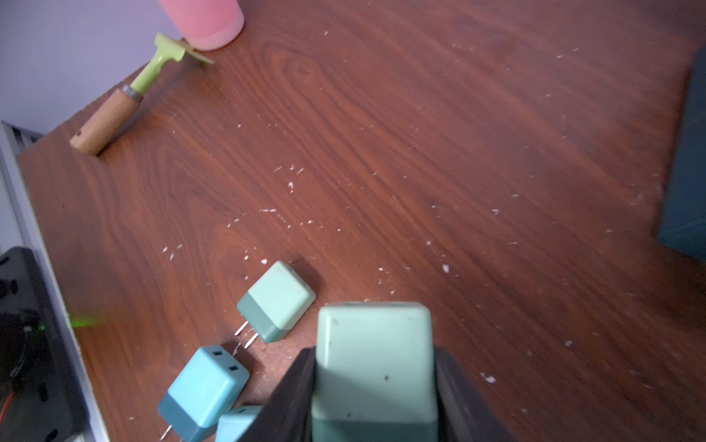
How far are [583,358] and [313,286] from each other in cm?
21.4

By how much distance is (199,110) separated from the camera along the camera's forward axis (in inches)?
12.75

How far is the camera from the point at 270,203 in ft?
0.853

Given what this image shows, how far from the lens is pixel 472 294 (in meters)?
0.207

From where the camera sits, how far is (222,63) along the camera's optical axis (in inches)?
13.83

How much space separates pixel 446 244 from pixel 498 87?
7.23 inches

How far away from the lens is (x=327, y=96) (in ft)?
0.993

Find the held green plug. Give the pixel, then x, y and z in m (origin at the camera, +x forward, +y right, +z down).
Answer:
(376,382), at (0.074, 0.005, 0.044)

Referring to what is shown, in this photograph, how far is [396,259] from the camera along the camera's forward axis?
0.224 meters

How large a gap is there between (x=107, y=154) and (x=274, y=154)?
0.745 feet

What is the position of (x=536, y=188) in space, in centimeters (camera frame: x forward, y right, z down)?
(23.0, 16.4, -2.9)

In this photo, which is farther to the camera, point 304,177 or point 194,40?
point 194,40

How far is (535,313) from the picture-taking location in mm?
195

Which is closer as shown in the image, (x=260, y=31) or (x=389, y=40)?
(x=389, y=40)

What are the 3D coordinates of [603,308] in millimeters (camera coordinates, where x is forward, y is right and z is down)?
(191, 188, 62)

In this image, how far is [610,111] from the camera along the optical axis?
0.251 metres

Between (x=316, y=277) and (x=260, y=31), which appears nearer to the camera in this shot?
(x=316, y=277)

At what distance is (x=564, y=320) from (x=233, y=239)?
0.977 ft
